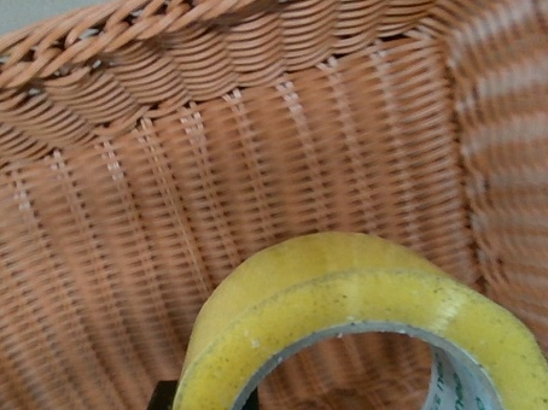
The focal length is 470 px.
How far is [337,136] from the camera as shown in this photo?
0.21 m

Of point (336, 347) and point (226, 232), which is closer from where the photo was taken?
point (226, 232)

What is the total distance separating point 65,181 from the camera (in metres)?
0.20

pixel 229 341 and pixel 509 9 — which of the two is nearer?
pixel 229 341

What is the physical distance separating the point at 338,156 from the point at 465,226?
0.07 m

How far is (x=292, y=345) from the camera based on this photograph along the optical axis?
4.82 inches

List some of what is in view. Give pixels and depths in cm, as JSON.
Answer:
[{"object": "roll", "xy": [363, 378], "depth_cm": 25.1}]

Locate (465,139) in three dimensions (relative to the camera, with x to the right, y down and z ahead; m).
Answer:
(0.086, -0.030, 0.222)

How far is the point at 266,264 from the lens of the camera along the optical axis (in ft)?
0.48

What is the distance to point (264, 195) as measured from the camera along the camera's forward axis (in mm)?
217

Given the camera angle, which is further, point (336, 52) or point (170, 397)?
point (336, 52)

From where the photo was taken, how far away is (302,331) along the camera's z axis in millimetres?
122

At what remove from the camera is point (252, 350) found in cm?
12.2

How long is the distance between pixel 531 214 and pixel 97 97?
185mm

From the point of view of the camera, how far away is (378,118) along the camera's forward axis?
0.22m

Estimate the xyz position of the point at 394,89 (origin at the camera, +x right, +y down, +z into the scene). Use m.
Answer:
(0.052, -0.050, 0.213)

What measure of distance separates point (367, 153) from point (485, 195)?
0.06 metres

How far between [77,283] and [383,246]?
0.15m
